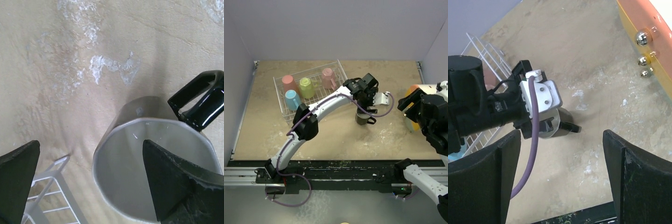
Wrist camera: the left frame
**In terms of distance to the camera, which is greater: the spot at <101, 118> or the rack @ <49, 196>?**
rack @ <49, 196>

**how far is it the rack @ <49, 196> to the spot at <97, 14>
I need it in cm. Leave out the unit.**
28.1

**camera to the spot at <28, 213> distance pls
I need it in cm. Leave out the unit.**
16.0

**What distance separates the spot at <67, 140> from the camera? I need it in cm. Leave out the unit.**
25.7

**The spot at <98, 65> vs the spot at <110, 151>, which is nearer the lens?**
spot at <110, 151>

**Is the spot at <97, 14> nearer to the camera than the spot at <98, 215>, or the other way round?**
spot at <97, 14>

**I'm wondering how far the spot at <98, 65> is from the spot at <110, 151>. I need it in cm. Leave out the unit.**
11.2

